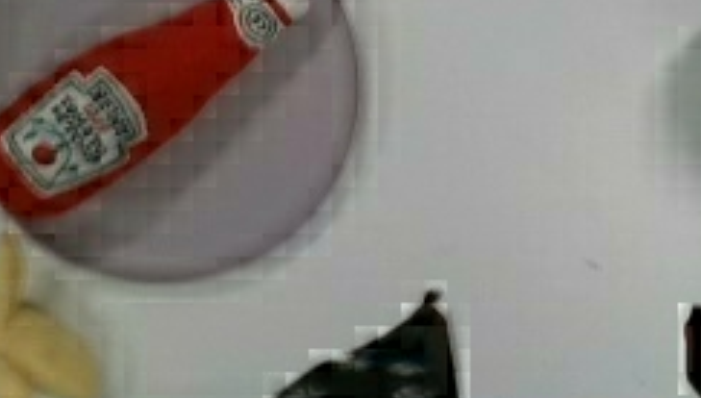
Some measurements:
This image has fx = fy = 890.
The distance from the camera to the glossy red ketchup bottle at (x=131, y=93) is 50.3 cm.
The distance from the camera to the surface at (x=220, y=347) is 54.6 cm.
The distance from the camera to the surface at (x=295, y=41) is 54.1 cm.
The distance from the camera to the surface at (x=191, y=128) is 54.6 cm.
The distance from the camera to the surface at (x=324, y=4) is 54.0 cm.
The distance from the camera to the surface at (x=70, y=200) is 52.8 cm.
